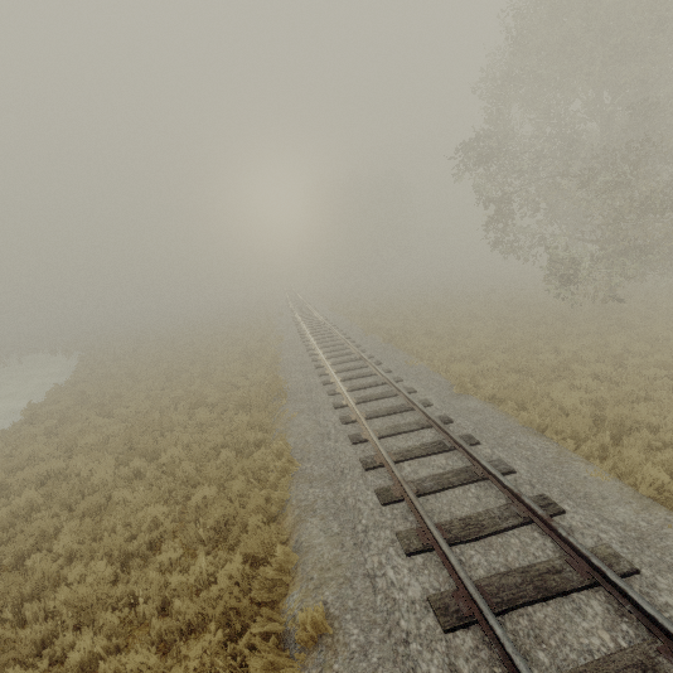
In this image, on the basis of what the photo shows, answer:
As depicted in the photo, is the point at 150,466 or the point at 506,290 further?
the point at 506,290

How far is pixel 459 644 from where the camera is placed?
4.43 m

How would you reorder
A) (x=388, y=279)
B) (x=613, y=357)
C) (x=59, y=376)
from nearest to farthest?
(x=613, y=357), (x=59, y=376), (x=388, y=279)

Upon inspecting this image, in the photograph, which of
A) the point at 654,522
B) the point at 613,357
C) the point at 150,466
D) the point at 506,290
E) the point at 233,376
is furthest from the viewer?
the point at 506,290

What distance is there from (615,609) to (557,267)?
18236 mm

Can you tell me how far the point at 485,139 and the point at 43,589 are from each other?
2552 cm

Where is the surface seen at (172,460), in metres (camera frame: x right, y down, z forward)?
(-4.26, 3.19, 10.64)

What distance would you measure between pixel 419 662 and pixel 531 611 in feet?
4.56

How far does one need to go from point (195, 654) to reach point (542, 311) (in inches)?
928

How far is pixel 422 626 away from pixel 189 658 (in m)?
2.89

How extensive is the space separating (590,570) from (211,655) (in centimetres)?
470

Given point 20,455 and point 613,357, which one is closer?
point 20,455

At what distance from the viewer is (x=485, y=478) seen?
284 inches

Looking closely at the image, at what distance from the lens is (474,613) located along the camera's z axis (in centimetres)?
467

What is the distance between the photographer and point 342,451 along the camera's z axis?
30.1 ft

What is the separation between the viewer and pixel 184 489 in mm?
9630

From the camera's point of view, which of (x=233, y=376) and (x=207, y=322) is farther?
(x=207, y=322)

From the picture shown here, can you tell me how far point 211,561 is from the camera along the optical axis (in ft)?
22.5

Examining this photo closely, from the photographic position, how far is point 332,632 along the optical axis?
16.3ft

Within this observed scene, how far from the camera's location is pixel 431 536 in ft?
19.5
